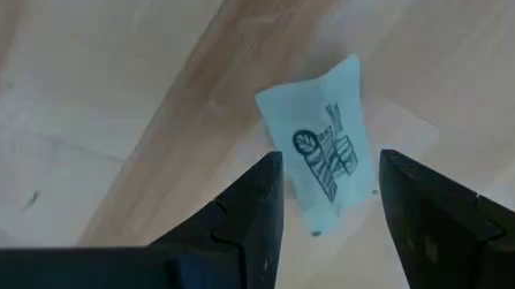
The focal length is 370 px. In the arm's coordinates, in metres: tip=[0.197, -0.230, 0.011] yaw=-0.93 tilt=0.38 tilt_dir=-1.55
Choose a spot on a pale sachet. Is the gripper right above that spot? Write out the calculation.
Pale sachet: at (315, 134)
Spot straight below the gripper: (315, 139)
Gap right in the image ≈ 0.000 m
Gap up in the image ≈ 0.002 m
Image right, in the arm's axes = (cos(yaw), sin(yaw)) = (cos(-0.93), sin(-0.93)) = (0.598, -0.802)
Image up, in the arm's axes = (-sin(yaw), cos(yaw)) = (0.802, 0.598)
Move = gap right · image right + gap up · image up = 0.000 · (0.598, -0.802) + 0.002 · (0.802, 0.598) = (0.002, 0.001) m
Goal = tip + move = (0.197, -0.230) + (0.002, 0.001) = (0.199, -0.229) m
Distance to move = √(0.002² + 0.001²) = 0.002 m
Lined up (within 0.02 m)? 0.002 < 0.02, so yes
